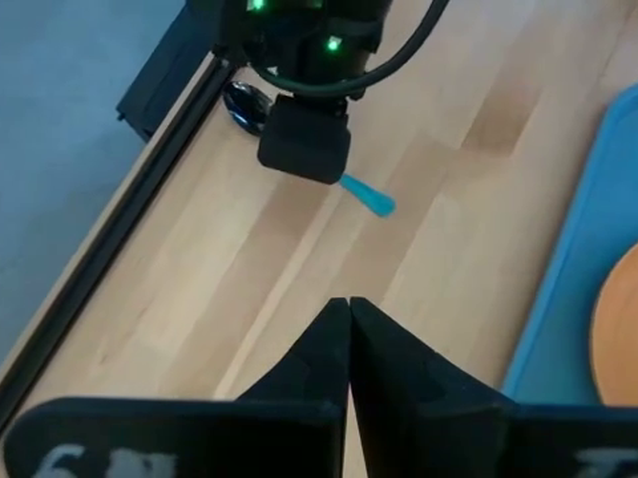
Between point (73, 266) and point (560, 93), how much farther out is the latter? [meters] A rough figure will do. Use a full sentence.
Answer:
The additional distance from the camera to point (560, 93), beyond point (73, 266), is 0.06 m.
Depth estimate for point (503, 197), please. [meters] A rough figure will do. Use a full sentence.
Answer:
Point (503, 197) sits 0.44 m from the camera.
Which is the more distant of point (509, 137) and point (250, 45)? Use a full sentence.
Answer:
Between point (250, 45) and point (509, 137), the one that lies farther from the camera is point (509, 137).
